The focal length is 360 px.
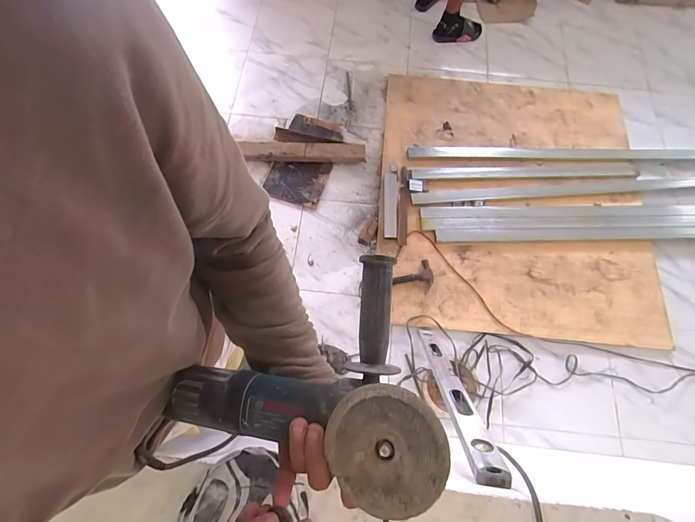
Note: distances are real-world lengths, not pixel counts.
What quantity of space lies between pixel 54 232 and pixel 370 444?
251 mm

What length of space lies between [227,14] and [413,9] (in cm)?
101.7

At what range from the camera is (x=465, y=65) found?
186.4 centimetres

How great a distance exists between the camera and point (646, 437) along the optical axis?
3.868ft

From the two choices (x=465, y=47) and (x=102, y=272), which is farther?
(x=465, y=47)

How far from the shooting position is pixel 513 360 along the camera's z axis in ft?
4.08

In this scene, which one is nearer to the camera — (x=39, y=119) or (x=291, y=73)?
(x=39, y=119)

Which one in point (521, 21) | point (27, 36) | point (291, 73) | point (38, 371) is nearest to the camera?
point (27, 36)

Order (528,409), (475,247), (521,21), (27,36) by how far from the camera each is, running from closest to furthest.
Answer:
(27,36) → (528,409) → (475,247) → (521,21)

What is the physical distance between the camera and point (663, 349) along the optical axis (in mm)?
1269

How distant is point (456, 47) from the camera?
182.7 centimetres

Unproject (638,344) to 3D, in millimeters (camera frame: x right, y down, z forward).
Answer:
(1036, 297, 1276)

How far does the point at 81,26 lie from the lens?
5.42 inches

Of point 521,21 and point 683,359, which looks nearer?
point 683,359

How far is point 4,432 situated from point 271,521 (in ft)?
0.64

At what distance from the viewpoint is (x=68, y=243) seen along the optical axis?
178 millimetres

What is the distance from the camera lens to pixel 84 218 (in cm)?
17.9

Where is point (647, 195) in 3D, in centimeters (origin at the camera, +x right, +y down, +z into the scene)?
(126.0, -27.3, 150.5)

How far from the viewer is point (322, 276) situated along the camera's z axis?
133.0cm

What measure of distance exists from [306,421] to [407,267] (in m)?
1.05

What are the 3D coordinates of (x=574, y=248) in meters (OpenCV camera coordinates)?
(0.883, -0.050, 1.398)

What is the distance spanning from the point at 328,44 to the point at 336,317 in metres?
1.37

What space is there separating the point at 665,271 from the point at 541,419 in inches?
30.72
